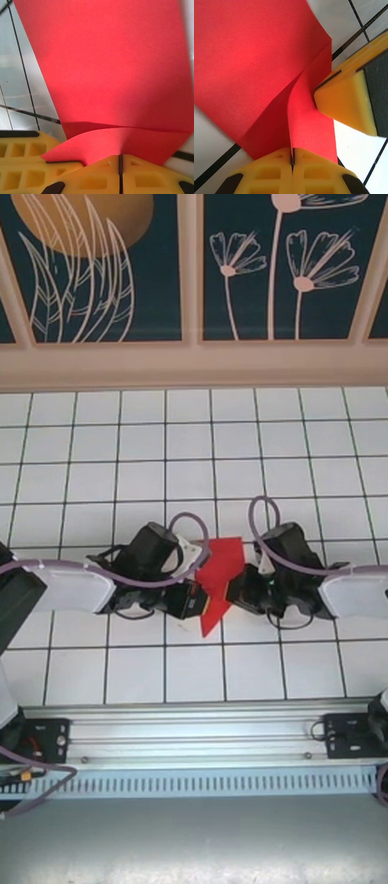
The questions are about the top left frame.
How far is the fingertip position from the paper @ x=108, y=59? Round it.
6 cm.

